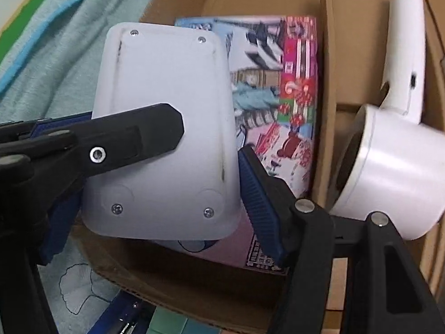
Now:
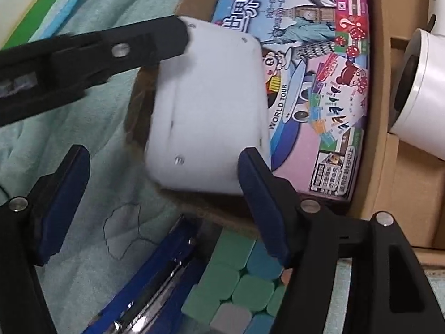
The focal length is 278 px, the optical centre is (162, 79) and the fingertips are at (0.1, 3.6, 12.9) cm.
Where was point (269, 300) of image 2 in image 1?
out of view
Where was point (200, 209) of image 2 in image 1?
[139, 281]
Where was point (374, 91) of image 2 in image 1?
[317, 163]
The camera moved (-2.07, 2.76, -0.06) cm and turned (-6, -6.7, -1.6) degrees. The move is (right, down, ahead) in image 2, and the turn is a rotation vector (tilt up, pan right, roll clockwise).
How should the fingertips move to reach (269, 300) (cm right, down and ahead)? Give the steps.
Match in image 1: out of view, so can't triangulate
Depth ≈ 8.5 cm
Right of the camera ≈ 4.7 cm
Down from the camera ≈ 9.7 cm
From the fingertips = (right, down, depth) - fingertips = (4.7, 9.7, 8.5) - (0.1, 3.6, 12.9) = (4.6, 6.1, -4.4) cm
Between the fingers? no
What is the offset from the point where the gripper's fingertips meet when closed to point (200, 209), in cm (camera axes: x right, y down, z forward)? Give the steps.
Match in image 1: (139, 281)
Lens distortion: too large to triangulate
Depth ≈ 11.4 cm
Right of the camera ≈ 1.7 cm
Down from the camera ≈ 5.9 cm
From the fingertips = (right, down, depth) - fingertips = (1.7, 5.9, 11.4) - (0.1, 3.6, 12.9) = (1.6, 2.3, -1.5) cm
Between the fingers? maybe
